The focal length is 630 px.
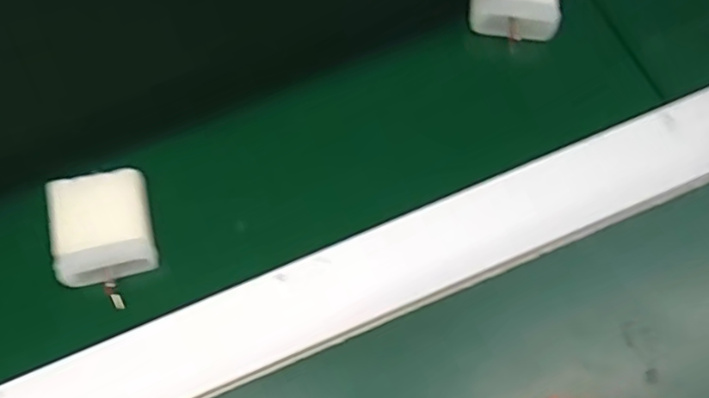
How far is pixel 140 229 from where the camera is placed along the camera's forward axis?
0.288m

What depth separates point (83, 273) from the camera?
27.9cm

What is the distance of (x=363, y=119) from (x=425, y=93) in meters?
0.069

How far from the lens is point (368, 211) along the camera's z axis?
2.129ft

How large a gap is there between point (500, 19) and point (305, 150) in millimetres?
343

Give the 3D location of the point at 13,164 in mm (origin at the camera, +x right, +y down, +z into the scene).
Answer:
(-694, -68, 1270)

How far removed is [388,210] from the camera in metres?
0.641

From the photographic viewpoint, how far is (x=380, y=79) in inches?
24.44

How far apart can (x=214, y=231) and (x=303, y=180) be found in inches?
4.43

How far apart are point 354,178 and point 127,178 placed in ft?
1.208

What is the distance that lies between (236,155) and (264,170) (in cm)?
3.4

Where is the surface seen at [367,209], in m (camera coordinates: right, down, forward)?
(0.012, 0.012, 0.649)

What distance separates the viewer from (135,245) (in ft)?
0.931

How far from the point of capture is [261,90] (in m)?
0.839

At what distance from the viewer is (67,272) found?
0.906ft

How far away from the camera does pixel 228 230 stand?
67.9cm

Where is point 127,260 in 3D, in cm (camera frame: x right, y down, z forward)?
(-10.4, 2.8, 28.3)
